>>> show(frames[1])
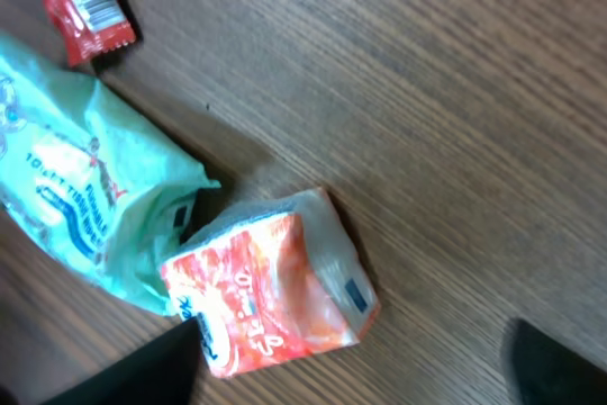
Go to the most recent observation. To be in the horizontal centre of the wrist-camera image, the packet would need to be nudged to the right.
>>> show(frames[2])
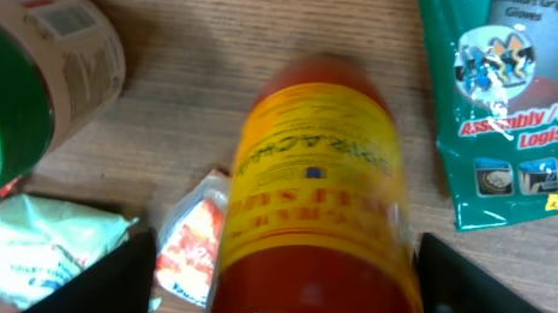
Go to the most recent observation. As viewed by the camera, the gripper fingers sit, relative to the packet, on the right.
